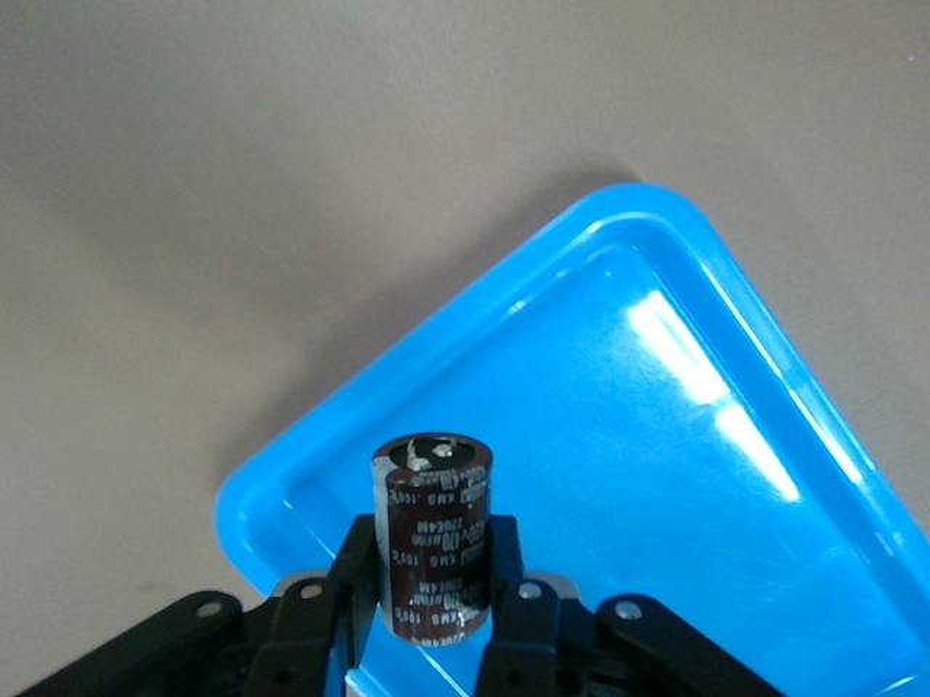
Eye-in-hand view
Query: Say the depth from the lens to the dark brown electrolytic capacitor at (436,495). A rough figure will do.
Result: about 13 centimetres
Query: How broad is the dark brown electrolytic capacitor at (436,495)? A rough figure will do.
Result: about 3 centimetres
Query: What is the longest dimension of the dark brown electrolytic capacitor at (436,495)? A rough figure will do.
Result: about 5 centimetres
